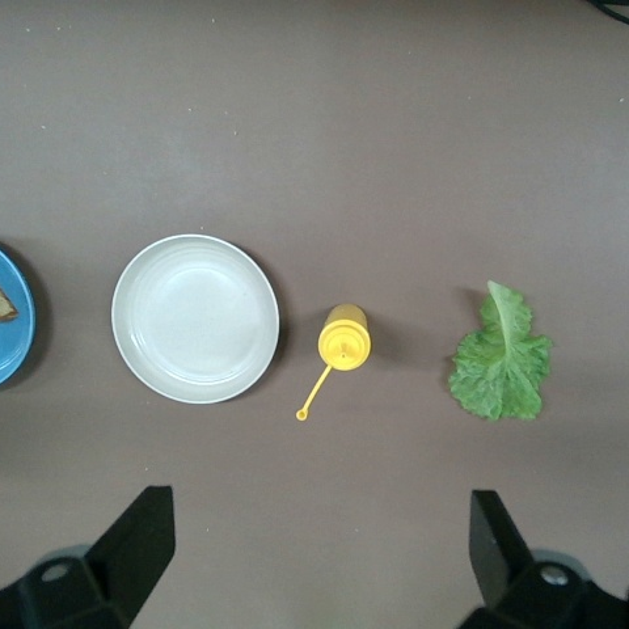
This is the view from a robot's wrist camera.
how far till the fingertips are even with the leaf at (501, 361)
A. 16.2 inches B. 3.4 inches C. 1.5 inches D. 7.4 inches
A
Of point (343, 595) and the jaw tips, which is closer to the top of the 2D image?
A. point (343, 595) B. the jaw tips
B
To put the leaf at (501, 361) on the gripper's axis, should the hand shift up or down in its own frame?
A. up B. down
B
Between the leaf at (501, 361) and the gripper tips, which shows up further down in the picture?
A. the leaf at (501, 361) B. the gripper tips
B
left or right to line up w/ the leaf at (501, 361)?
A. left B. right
B
